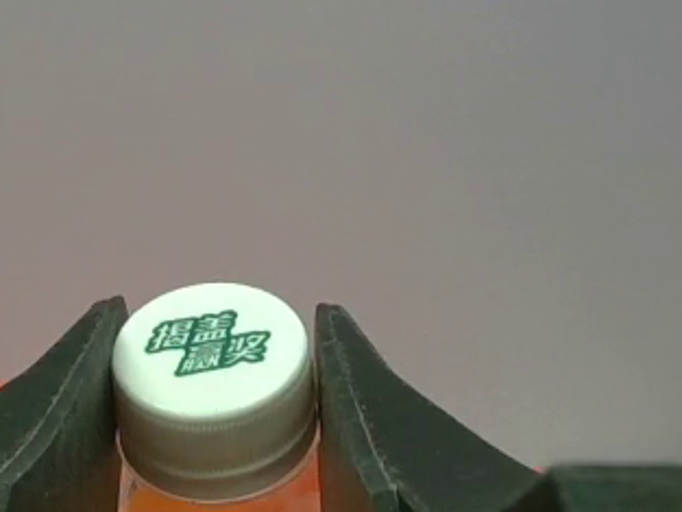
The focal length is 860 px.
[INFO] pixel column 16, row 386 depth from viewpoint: 0.10 metres
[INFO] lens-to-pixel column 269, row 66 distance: 0.53 metres
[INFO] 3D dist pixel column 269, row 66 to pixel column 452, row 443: 0.47 metres
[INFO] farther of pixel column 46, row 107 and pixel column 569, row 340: Pixel column 569, row 340
